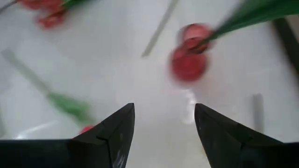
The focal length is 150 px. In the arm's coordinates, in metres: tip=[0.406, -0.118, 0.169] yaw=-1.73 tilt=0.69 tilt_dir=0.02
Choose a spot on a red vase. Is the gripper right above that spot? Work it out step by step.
Red vase: pixel (189, 62)
Where the gripper would land: (171, 124)
Offset right in the image ≈ 0.038 m
Offset up in the image ≈ 0.115 m
Image right, in the arm's axes = (cos(yaw), sin(yaw)) = (cos(-1.73), sin(-1.73)) = (-0.159, -0.987)
Image up, in the arm's axes = (-sin(yaw), cos(yaw)) = (0.987, -0.159)
Move = offset right * image right + offset up * image up = 0.038 * (-0.159, -0.987) + 0.115 * (0.987, -0.159) = (0.107, -0.056) m
Target = tip + move = (0.406, -0.118) + (0.107, -0.056) = (0.513, -0.174) m
Distance to move = sqrt(0.107^2 + (-0.056)^2) = 0.121 m
Lined up (within 0.02 m)? 0.121 >= 0.02, so no
